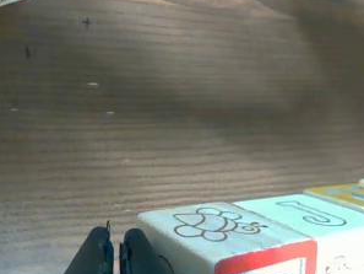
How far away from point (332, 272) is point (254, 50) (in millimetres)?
191

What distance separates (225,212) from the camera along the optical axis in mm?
107

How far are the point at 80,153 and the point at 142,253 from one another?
0.415 ft

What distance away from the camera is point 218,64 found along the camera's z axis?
10.01 inches

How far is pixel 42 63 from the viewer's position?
0.194 metres

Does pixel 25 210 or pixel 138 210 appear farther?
pixel 138 210

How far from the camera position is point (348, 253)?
0.106 metres

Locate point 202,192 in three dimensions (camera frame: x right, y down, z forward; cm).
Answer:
(1.1, 3.1, 23.3)

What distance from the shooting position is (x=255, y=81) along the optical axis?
26.8cm

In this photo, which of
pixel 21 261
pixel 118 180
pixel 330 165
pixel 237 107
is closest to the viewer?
pixel 21 261

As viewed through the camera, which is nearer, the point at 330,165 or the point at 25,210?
the point at 25,210

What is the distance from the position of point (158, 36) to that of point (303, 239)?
165mm

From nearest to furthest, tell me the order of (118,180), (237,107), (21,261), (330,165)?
1. (21,261)
2. (118,180)
3. (237,107)
4. (330,165)

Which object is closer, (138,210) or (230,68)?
(138,210)

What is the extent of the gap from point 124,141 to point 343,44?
0.202 metres

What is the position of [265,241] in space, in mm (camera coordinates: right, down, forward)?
(18, 23, 92)

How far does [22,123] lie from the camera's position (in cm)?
18.4

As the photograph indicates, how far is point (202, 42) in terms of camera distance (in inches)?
9.86

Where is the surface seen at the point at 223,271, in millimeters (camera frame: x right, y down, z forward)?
(8, 26, 83)

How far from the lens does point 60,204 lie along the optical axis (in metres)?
0.188

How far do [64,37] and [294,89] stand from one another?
16.2cm

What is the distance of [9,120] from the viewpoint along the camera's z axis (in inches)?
7.13

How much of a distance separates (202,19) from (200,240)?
191 millimetres
